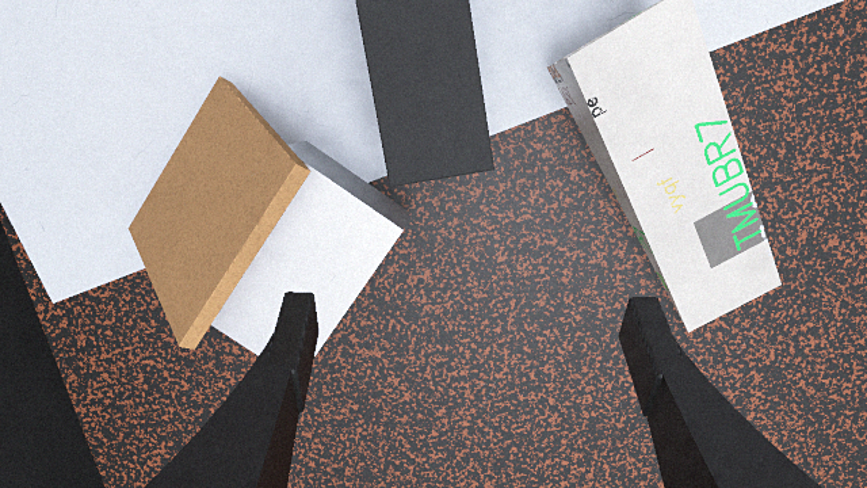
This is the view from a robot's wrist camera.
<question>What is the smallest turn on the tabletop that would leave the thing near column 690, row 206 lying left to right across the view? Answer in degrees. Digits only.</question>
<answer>60</answer>
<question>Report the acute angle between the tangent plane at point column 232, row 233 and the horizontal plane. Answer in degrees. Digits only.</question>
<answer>47</answer>
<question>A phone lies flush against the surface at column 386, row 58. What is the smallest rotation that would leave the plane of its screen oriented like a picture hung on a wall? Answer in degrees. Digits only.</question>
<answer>90</answer>
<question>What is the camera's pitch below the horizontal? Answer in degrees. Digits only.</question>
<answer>78</answer>
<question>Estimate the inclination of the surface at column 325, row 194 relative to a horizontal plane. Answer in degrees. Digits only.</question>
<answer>0</answer>
